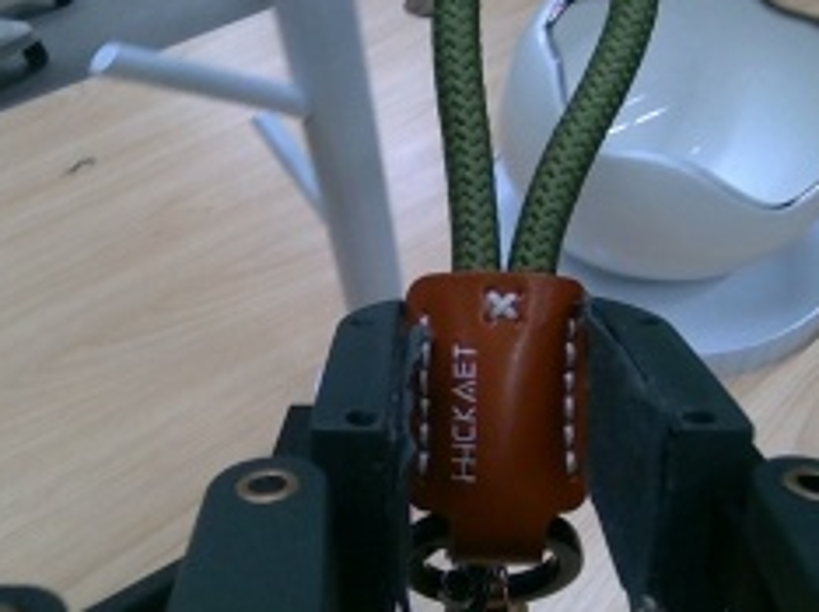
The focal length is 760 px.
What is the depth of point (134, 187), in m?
0.405
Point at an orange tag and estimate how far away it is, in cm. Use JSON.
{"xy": [498, 368], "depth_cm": 9.9}
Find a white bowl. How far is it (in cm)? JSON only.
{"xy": [726, 152], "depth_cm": 32.7}
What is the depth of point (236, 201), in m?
0.388
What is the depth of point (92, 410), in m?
0.298
